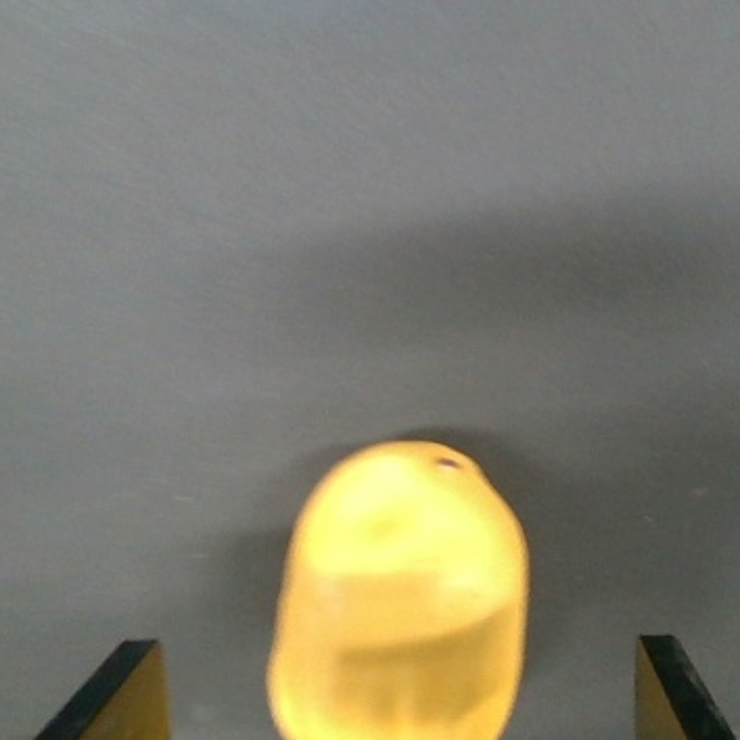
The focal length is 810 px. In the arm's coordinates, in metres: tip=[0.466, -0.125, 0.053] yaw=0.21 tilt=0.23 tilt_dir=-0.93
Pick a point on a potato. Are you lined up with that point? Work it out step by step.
Potato: pixel (400, 619)
Going straight down, the gripper lands at: (400, 645)
Gap right in the image ≈ 0.000 m
Gap up in the image ≈ 0.006 m
Image right, in the arm's axes = (cos(yaw), sin(yaw)) = (cos(0.21), sin(0.21)) = (0.978, 0.208)
Image up, in the arm's axes = (-sin(yaw), cos(yaw)) = (-0.208, 0.978)
Move = gap right · image right + gap up · image up = 0.000 · (0.978, 0.208) + 0.006 · (-0.208, 0.978) = (-0.001, 0.006) m
New position = tip + move = (0.466, -0.125) + (-0.001, 0.006) = (0.465, -0.119) m
Distance to move = √((-0.001)² + 0.006²) = 0.006 m
Lined up (within 0.02 m)? 0.006 < 0.02, so yes
